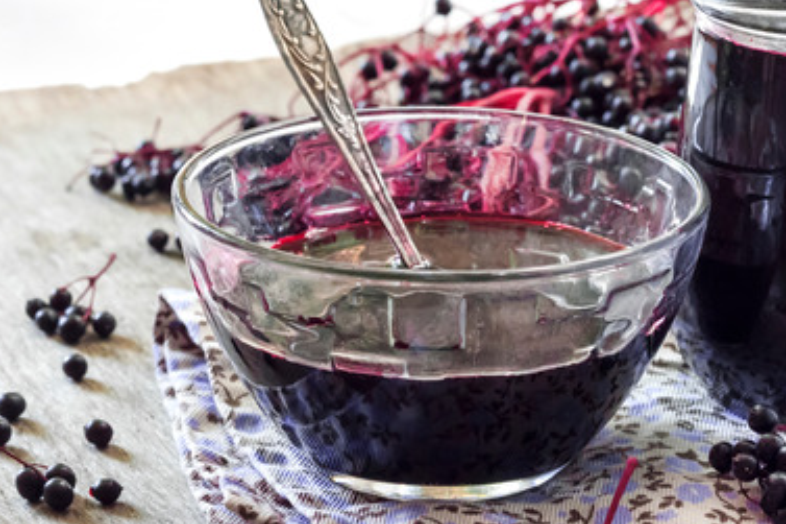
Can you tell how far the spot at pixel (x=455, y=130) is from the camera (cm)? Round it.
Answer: Depth: 63 centimetres.
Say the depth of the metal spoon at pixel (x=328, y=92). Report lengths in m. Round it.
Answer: That's 0.61 metres.
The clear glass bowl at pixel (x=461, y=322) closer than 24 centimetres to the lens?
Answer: no
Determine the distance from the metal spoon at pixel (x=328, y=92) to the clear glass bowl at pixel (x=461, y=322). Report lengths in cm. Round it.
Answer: About 8 centimetres.
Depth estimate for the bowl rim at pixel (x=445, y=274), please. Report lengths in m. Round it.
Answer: Roughly 0.55 metres from the viewpoint.
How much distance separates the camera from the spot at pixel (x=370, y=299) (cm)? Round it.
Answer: 56 centimetres.
